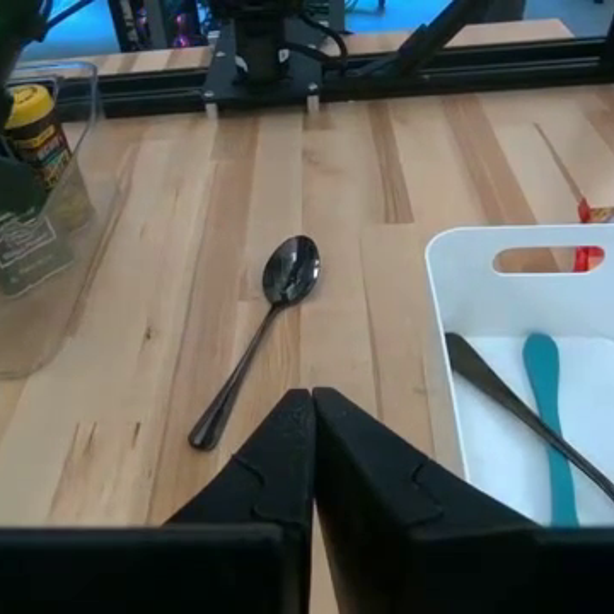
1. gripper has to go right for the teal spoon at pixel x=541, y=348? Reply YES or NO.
YES
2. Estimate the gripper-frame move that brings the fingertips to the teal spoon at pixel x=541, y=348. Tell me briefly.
You'd move 15.2 cm right, 7.6 cm down and 20.3 cm forward.
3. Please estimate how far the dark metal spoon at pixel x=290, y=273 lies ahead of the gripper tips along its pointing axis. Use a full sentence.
The forward offset of the dark metal spoon at pixel x=290, y=273 from the gripper's fingertips along the gripper's axis is 26.8 cm.
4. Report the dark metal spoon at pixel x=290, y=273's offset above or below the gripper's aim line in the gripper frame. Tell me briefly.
Go 4.9 cm down.
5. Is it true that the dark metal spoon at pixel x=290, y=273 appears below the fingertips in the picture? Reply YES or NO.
NO.
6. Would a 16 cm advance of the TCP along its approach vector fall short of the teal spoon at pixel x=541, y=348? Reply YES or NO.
YES
